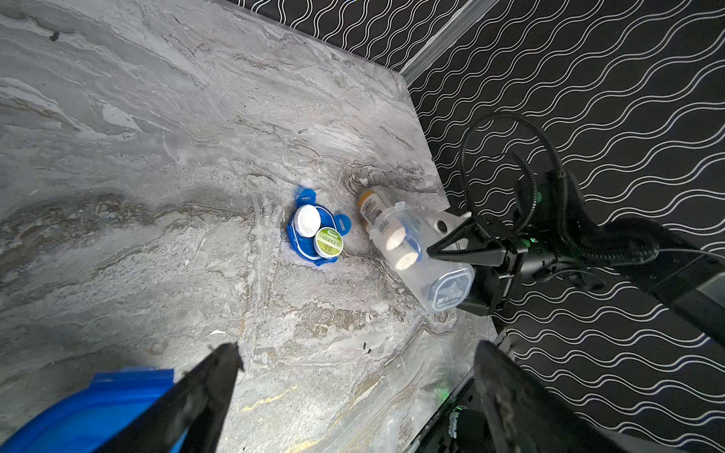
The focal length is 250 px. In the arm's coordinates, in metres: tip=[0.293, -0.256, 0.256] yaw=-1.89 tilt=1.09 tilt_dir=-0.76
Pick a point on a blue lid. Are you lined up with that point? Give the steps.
Blue lid: at (87, 419)
Spot straight below the gripper: (208, 352)
Error right in the picture ~ -0.073 m
Error up in the picture ~ -0.023 m
Picture right, in the arm's axes = (cos(yaw), sin(yaw)) = (cos(-1.89), sin(-1.89)) = (-0.314, -0.949)
Picture up, in the arm's axes = (-sin(yaw), cos(yaw)) = (0.949, -0.314)
Move = error right * picture right + error up * picture up = -0.073 * (-0.314, -0.949) + (-0.023) * (0.949, -0.314) = (0.001, 0.076) m
New position = tip + move = (0.293, -0.256) + (0.001, 0.076) = (0.294, -0.180) m
Distance to move = sqrt(0.001**2 + 0.076**2) = 0.076 m
Lined up (within 0.02 m)? 0.076 >= 0.02, so no
